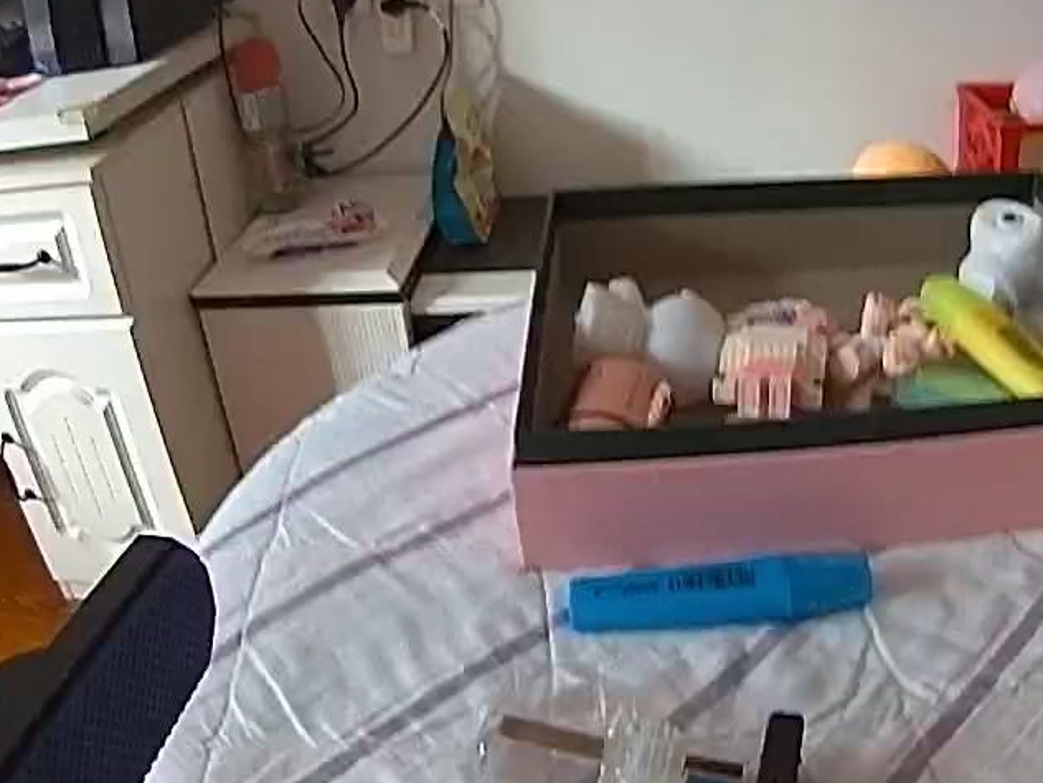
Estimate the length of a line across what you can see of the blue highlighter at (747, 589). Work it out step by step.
Actual size ~ 10.2 cm
Edges: (568, 600), (870, 583)
Size in the image = sqrt((870 - 568)**2 + (600 - 583)**2) = 302 px
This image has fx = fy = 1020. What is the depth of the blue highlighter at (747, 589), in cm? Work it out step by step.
Distance = focal length * actual size / size in the image = 1020 * 10.2 / 302 = 34.5 cm
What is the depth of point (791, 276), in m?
0.56
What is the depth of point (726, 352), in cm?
41.2
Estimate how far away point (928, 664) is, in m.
0.30
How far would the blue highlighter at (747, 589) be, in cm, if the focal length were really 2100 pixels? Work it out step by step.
Distance = focal length * actual size / size in the image = 2100 * 10.2 / 302 = 70.9 cm
